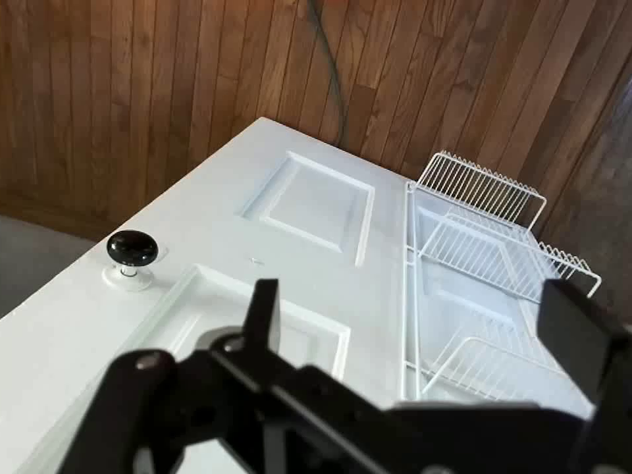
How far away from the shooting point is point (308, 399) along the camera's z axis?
0.089 m

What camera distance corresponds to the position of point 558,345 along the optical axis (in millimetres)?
147

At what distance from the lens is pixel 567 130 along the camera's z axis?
115.2cm

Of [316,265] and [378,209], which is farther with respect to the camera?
[378,209]

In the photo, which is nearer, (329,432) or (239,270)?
(329,432)

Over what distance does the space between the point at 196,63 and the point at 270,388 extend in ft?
4.237

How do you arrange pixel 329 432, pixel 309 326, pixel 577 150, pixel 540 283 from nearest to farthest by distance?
pixel 329 432
pixel 309 326
pixel 540 283
pixel 577 150

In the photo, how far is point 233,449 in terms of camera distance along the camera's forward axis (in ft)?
0.366

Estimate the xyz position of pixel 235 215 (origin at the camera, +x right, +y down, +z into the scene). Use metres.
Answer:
(-0.130, -0.034, 0.780)

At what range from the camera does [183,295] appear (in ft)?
1.898

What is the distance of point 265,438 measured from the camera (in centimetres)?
9.7

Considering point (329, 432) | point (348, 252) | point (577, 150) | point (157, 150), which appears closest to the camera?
point (329, 432)

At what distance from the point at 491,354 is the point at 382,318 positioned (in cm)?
17.2

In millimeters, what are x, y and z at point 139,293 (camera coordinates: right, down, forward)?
(-199, 64, 546)

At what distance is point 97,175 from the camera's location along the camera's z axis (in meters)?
1.469

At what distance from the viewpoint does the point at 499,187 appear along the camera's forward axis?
1213mm

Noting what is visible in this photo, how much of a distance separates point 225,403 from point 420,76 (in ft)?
3.837

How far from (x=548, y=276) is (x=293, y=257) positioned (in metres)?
0.570

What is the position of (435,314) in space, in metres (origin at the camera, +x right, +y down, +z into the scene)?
(0.184, 0.120, 0.742)

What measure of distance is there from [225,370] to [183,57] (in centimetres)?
128.8

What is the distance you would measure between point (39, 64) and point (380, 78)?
0.928 m

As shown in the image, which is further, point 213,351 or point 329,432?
point 213,351

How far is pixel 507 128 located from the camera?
117.9cm
